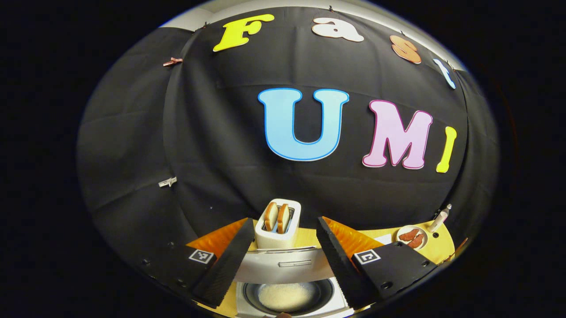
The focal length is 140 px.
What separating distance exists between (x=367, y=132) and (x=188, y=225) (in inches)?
42.09

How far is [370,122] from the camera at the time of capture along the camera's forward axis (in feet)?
1.462

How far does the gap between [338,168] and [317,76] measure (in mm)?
415

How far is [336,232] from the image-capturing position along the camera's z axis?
0.112 meters

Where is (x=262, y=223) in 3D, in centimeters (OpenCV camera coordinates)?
(-6.8, 22.7, 41.6)

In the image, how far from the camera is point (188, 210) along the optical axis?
63.1 cm

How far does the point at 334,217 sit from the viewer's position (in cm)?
58.7

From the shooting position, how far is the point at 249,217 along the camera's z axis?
688mm

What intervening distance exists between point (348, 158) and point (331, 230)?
448 millimetres

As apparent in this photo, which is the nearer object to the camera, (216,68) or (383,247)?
(383,247)

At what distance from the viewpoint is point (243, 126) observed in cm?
54.6

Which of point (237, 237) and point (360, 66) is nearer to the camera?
point (237, 237)

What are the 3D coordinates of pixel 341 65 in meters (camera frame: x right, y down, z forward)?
(0.222, -0.424, 0.384)

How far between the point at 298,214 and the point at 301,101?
0.469 metres

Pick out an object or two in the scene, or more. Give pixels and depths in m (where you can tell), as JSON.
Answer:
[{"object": "toaster", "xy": [275, 240], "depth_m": 0.359}, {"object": "inner pot", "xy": [288, 296]}]

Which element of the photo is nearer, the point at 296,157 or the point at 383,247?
the point at 383,247

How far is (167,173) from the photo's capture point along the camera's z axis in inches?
21.25

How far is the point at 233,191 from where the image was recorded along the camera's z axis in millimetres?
643
